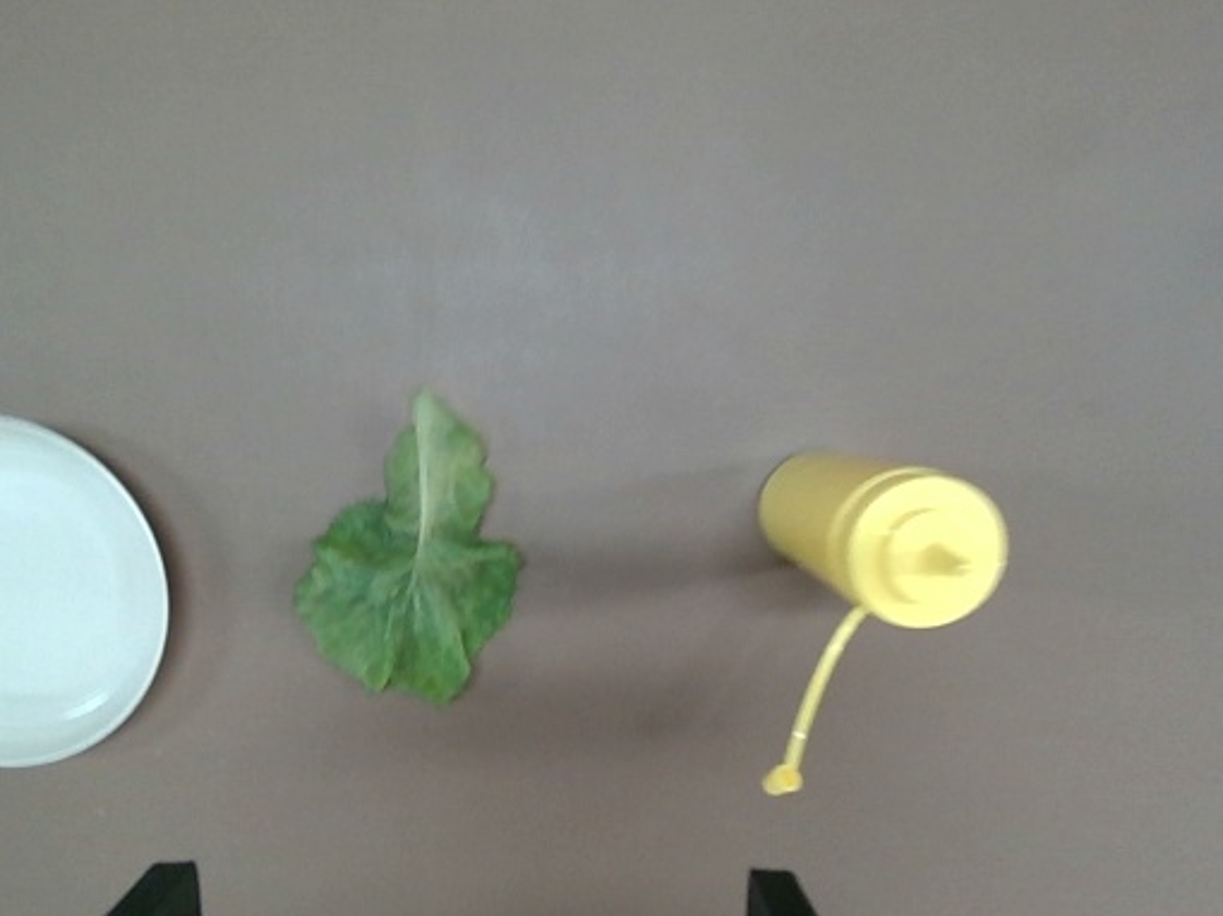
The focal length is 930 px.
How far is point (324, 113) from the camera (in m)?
0.49
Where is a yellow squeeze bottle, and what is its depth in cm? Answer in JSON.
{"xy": [907, 540], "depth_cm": 35.8}
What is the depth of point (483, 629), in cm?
53.4
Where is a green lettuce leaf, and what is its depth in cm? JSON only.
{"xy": [401, 598], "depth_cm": 52.6}
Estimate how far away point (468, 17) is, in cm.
48.6
